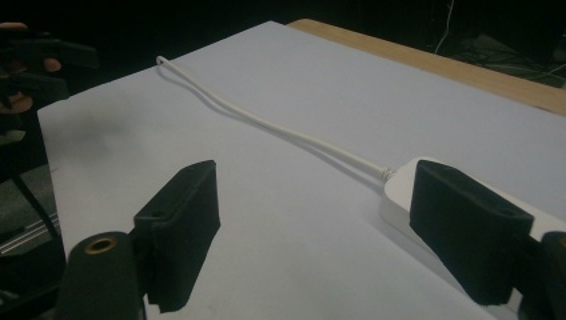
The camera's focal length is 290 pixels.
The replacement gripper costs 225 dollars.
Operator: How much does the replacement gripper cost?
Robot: The replacement gripper costs 225 dollars.
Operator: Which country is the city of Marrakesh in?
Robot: Marrakesh is in Morocco.
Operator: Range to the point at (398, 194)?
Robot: It's 23.7 cm away.
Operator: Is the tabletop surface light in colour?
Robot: Yes, the tabletop is white.
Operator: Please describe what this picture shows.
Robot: Two dark gripper fingers are above a white tabletop, where a white cord runs from a white object that looks like a power strip.
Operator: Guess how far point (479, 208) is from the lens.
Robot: That's 7.0 cm.
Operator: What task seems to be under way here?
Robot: The gripper seems to be reaching toward a white object with a cord on the table, perhaps to pick it up or move it.
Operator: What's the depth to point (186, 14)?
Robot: Point (186, 14) sits about 82.6 cm away.
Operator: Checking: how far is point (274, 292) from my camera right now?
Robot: It's 22.3 cm away.
